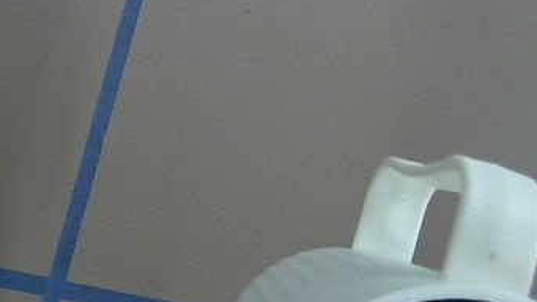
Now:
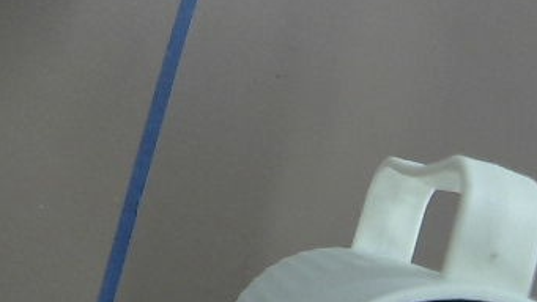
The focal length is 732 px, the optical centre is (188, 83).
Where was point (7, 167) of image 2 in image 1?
out of view
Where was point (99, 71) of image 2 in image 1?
[61, 4]
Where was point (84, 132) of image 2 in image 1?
[45, 67]
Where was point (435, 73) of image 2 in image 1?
[410, 10]
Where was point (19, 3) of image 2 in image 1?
out of view
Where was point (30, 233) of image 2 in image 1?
out of view
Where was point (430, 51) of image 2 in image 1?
out of view
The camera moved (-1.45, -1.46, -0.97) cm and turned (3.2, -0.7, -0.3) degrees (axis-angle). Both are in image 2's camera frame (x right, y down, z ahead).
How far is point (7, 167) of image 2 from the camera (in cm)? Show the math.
Same point in image 1: out of view, so can't triangulate
Depth by eye ~ 38.8 cm
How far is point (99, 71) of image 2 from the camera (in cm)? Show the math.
Same point in image 1: (61, 4)
Lens distortion: small
With the camera's turn undone = (61, 4) rotated by (-3.2, 0.7, 0.3) degrees = (71, 45)
Parallax in x = 71 - 99 = -28 px
Pixels from centre = 71 - 188 = -117 px
Depth = (focal length * move right - pixels from centre * move ahead) / parallax = (732 * (-1.45) - (-117) * (-0.97)) / (-28) = (-1061.4 - 113.49) / (-28) = -1174.89 / (-28) = 42.0 cm
